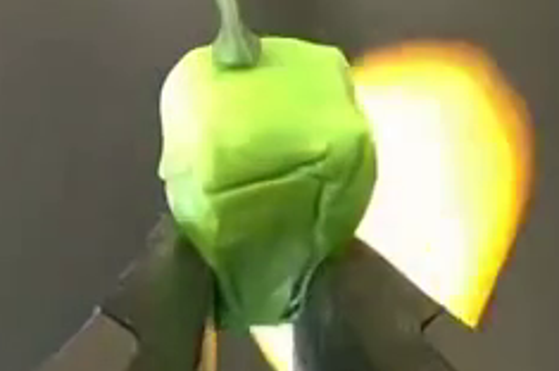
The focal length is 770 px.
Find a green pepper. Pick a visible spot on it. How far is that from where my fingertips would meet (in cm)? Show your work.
Where the fingertips would meet: at (250, 255), depth ≈ 11.0 cm
Green pepper: at (265, 165), depth ≈ 8.3 cm
Forward = object depth - fingertip depth = 8.3 - 11.0 = -2.7 cm
Right of the fingertips ≈ -0.1 cm
Down from the fingertips ≈ -1.4 cm
Total distance = sqrt(forward^2 + right^2 + down^2) = sqrt((-2.7)^2 + (-0.1)^2 + (-1.4)^2) = 3.0 cm
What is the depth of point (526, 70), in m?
0.223
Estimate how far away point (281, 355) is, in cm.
19.3
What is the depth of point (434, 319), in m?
0.073
